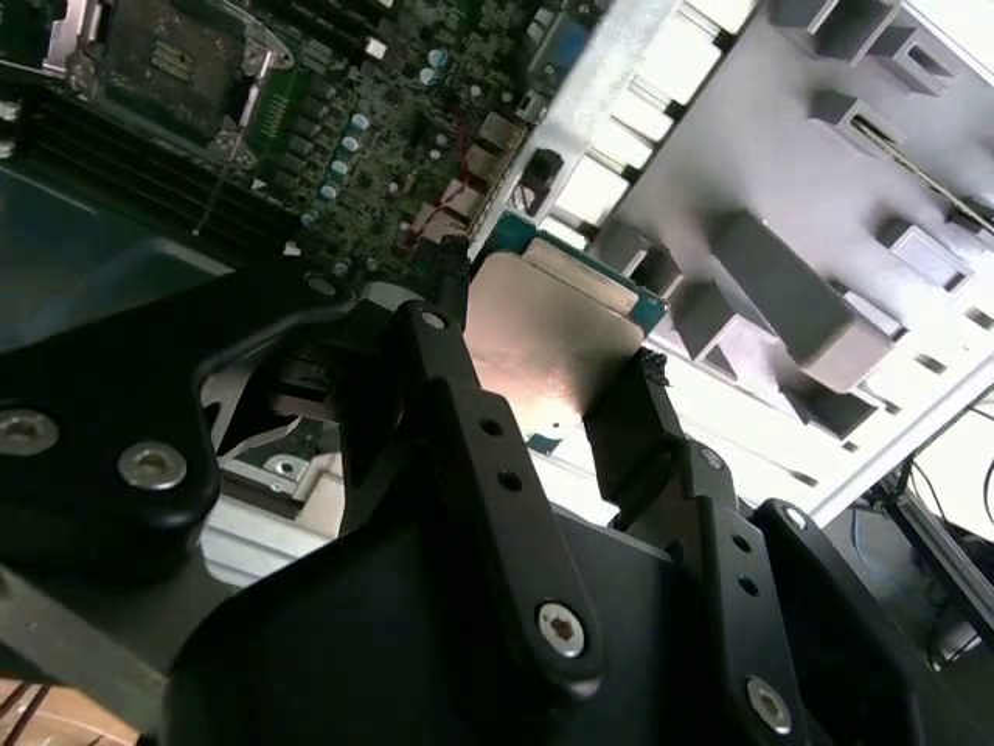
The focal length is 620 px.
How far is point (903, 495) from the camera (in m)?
1.157
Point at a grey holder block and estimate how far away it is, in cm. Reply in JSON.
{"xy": [833, 342], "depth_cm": 23.9}
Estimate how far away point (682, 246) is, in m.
0.366
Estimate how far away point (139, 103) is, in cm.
30.6
